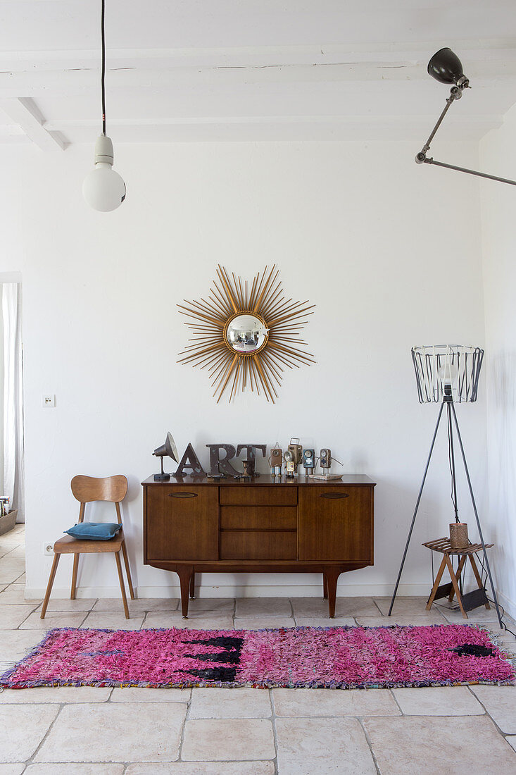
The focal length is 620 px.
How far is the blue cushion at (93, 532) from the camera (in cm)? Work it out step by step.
Opposite edges: (65, 531), (117, 533)
True size: about 29.8 cm
Size in the image = sqrt((117 - 65)^2 + (533 - 531)^2) = 52 px
Depth = focal length * true size / size in the image = 620 * 29.8 / 52 = 355.3 cm
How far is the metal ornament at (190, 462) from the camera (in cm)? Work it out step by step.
Opposite edges: (190, 443), (190, 476)
True size: about 19.9 cm
Size in the image = 476 - 443 = 33 px
Depth = focal length * true size / size in the image = 620 * 19.9 / 33 = 373.9 cm
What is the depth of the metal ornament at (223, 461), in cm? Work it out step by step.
Opposite edges: (208, 473), (239, 473)
True size: about 18.7 cm
Size in the image = 239 - 208 = 31 px
Depth = focal length * true size / size in the image = 620 * 18.7 / 31 = 374.0 cm
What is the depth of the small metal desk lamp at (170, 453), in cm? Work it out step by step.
Opposite edges: (167, 432), (169, 479)
True size: about 27.4 cm
Size in the image = sqrt((169 - 167)^2 + (479 - 432)^2) = 47 px
Depth = focal length * true size / size in the image = 620 * 27.4 / 47 = 361.4 cm
